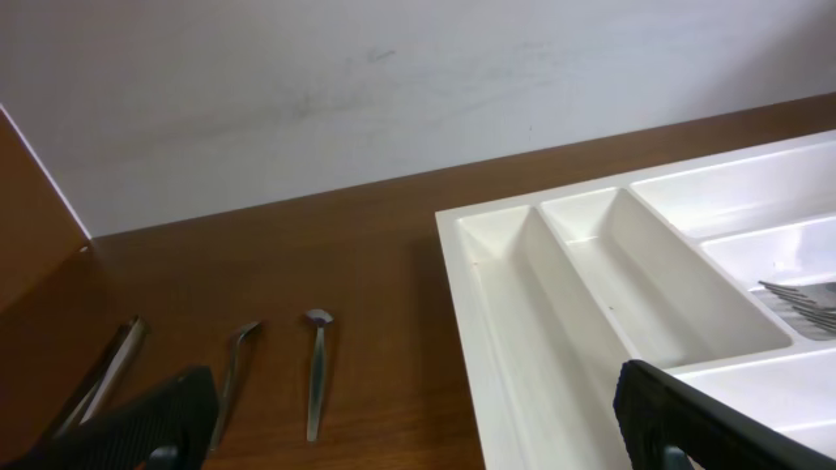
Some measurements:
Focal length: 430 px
If this photo were mirrored by mistake, on which side of the fork seen at (814, 295) would the slim metal utensil seen at (320, 317) appear, left or right?
=> right
Suppose a bug flipped the camera feed horizontally. Would the slim metal utensil seen at (320, 317) then show up to the right or left of the fork seen at (814, 295)?
=> right
